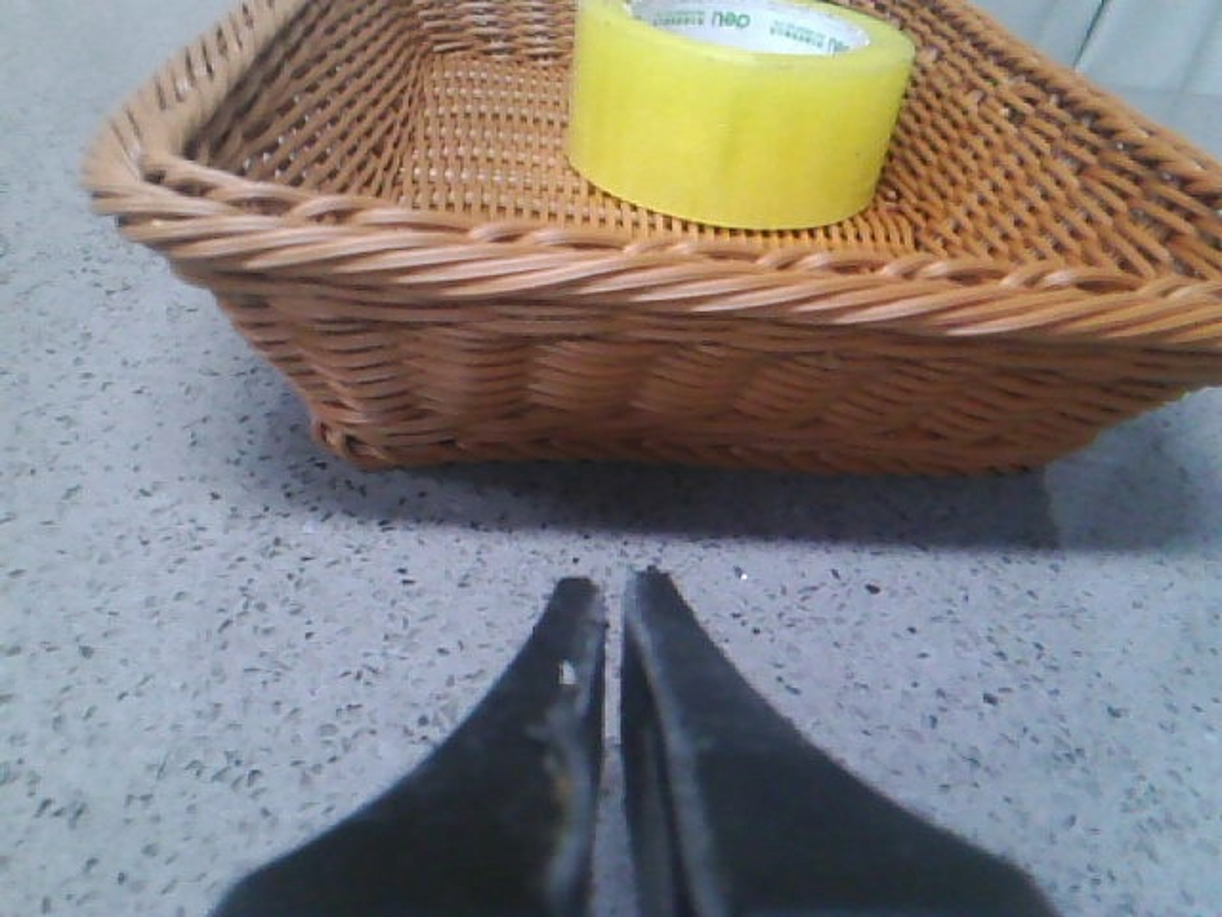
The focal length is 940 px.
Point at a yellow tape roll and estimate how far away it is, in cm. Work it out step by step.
Position in the image: (739, 107)
Edge pixels: (569, 115), (896, 115)
Size in pixels = 896 - 569 = 327 px
True size ≈ 10.4 cm
Distance from the camera = focal length * true size / size in pixels = 940 * 10.4 / 327 = 29.9 cm
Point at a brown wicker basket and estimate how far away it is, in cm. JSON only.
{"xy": [632, 333], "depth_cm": 15.8}
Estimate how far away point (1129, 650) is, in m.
0.182
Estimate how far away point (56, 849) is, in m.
0.129
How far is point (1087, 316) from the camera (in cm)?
15.6
